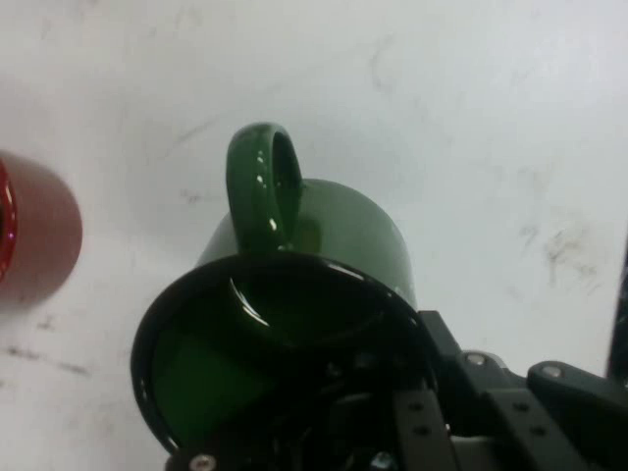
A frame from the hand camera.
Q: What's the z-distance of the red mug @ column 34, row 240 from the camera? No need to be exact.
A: 29 cm.
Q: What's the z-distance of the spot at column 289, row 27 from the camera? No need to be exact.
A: 35 cm.
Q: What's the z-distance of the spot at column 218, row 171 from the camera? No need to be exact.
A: 34 cm.
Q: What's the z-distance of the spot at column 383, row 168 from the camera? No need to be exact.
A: 34 cm.
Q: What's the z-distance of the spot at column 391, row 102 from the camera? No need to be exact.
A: 34 cm.
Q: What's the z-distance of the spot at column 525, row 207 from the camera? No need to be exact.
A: 34 cm.
